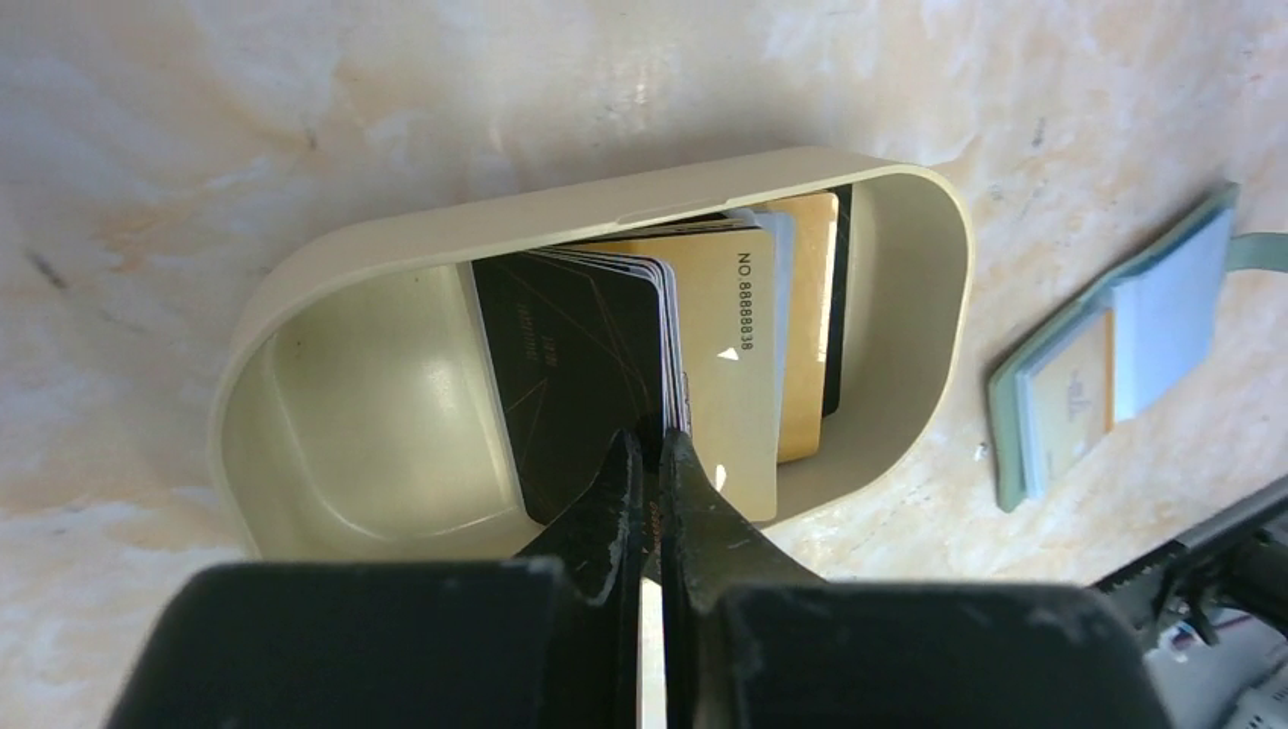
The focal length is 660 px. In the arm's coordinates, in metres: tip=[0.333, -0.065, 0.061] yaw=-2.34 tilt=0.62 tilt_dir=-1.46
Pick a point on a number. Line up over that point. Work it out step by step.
Number: pixel (746, 304)
Going straight down, the gripper lands at: (582, 368)
Error right in the image ≈ 0.031 m
Error up in the image ≈ 0.027 m
Image right, in the arm's axes = (cos(yaw), sin(yaw)) = (cos(-2.34), sin(-2.34)) = (-0.696, -0.718)
Image up, in the arm's axes = (-sin(yaw), cos(yaw)) = (0.718, -0.696)
Move = error right × image right + error up × image up = 0.031 × (-0.696, -0.718) + 0.027 × (0.718, -0.696) = (-0.002, -0.041) m
New position = tip + move = (0.333, -0.065) + (-0.002, -0.041) = (0.331, -0.106) m
Distance to move = √((-0.002)² + (-0.041)²) = 0.041 m
Lined up already (within 0.02 m)? 0.041 ≥ 0.02, so no
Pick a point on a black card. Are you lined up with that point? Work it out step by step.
Black card: pixel (585, 365)
Going straight down, the gripper lands at: (582, 368)
Error right in the image ≈ -0.011 m
Error up in the image ≈ 0.017 m
Image right, in the arm's axes = (cos(yaw), sin(yaw)) = (cos(-2.34), sin(-2.34)) = (-0.696, -0.718)
Image up, in the arm's axes = (-sin(yaw), cos(yaw)) = (0.718, -0.696)
Move = error right × image right + error up × image up = -0.011 × (-0.696, -0.718) + 0.017 × (0.718, -0.696) = (0.020, -0.004) m
New position = tip + move = (0.333, -0.065) + (0.020, -0.004) = (0.353, -0.069) m
Distance to move = √(0.020² + (-0.004)²) = 0.02040 m
Lined up (within 0.02 m)? 0.02040 ≥ 0.02, so no
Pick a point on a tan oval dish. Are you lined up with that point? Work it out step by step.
Tan oval dish: pixel (606, 204)
Going straight down, the gripper lands at: (582, 368)
Error right in the image ≈ -0.001 m
Error up in the image ≈ 0.052 m
Image right, in the arm's axes = (cos(yaw), sin(yaw)) = (cos(-2.34), sin(-2.34)) = (-0.696, -0.718)
Image up, in the arm's axes = (-sin(yaw), cos(yaw)) = (0.718, -0.696)
Move = error right × image right + error up × image up = -0.001 × (-0.696, -0.718) + 0.052 × (0.718, -0.696) = (0.038, -0.035) m
New position = tip + move = (0.333, -0.065) + (0.038, -0.035) = (0.371, -0.100) m
Distance to move = √(0.038² + (-0.035)²) = 0.052 m
Lined up (within 0.02 m)? 0.052 ≥ 0.02, so no
